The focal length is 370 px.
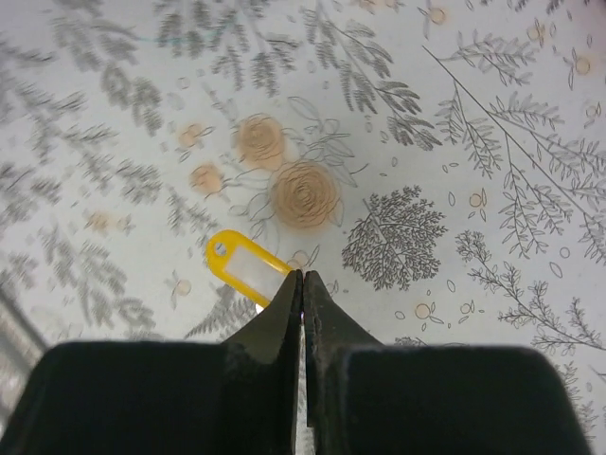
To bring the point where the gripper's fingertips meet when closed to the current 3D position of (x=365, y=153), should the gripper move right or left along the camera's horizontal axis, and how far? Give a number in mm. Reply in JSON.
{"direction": "right", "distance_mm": 35}

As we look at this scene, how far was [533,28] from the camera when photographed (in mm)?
209

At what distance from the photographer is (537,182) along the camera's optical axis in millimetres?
215

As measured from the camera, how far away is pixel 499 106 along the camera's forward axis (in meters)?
0.21

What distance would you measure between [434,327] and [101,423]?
0.22m

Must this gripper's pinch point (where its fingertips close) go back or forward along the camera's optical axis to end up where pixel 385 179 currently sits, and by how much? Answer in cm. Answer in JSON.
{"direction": "forward", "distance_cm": 6.6}

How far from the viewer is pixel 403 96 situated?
0.696 ft

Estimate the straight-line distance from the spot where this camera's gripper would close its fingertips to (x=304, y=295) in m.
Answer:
0.03

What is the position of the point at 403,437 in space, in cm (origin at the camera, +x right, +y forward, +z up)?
(0.8, 2.9, -1.6)

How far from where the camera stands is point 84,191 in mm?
218

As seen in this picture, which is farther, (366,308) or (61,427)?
(366,308)

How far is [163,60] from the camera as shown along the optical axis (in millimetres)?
212

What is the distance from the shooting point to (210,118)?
21.4 centimetres

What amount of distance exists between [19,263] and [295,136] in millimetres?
183

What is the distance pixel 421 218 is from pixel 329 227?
0.06 m

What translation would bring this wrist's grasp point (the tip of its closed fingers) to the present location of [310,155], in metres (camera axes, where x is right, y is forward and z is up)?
(0.003, 0.066, 0.062)

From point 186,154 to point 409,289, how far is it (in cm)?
15.4

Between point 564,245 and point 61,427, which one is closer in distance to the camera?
point 61,427

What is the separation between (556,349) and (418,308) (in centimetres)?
8.8

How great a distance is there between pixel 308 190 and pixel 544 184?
0.14 metres

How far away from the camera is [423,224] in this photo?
0.22m

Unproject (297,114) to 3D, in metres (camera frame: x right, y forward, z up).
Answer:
(-0.005, 0.213, 0.068)

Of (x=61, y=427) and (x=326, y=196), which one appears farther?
(x=326, y=196)

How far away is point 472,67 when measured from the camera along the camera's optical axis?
211mm

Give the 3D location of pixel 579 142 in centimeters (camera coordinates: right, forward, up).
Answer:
(15.9, 21.3, 5.2)
